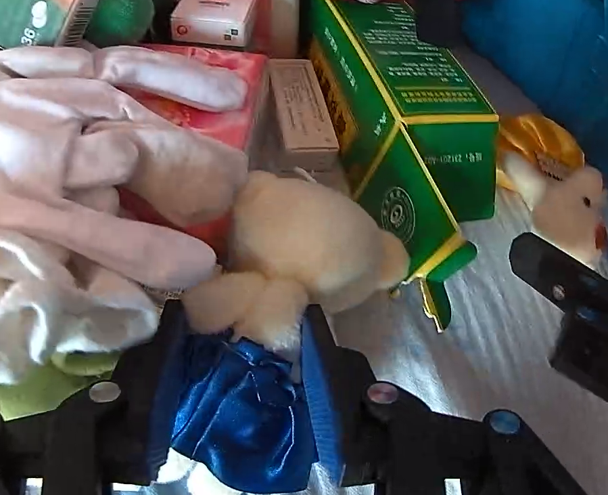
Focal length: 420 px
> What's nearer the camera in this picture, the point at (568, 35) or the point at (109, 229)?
point at (109, 229)
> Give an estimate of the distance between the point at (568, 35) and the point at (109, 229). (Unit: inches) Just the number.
9.8
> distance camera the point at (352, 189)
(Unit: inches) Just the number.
7.4
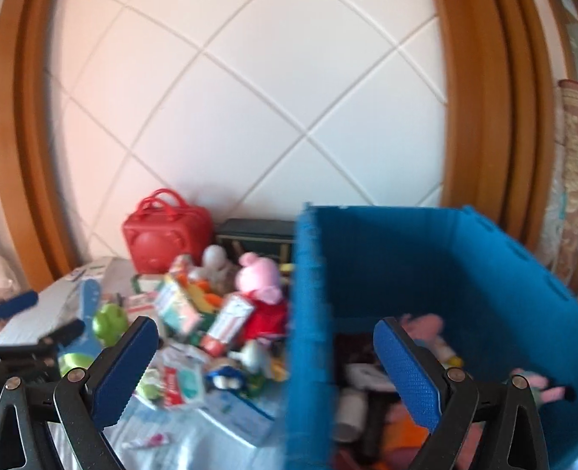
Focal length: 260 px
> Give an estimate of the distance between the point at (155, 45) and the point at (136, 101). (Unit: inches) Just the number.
8.0
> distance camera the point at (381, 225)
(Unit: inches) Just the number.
21.4
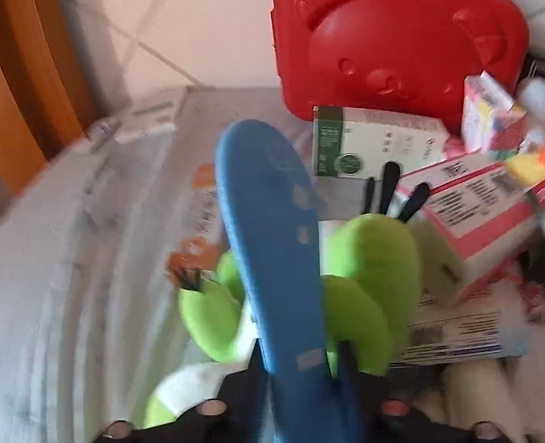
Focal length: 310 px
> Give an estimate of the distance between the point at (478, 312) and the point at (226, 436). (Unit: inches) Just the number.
7.0
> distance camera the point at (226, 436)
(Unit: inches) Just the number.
2.6
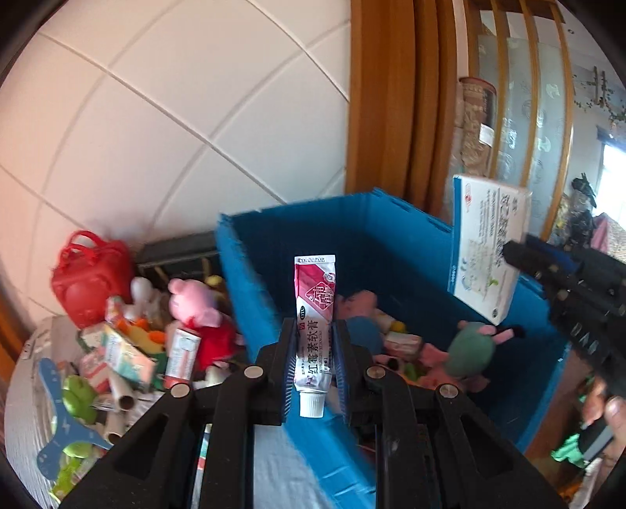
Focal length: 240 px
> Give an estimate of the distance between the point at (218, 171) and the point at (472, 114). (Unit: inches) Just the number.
42.7
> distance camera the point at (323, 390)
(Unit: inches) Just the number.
4.3
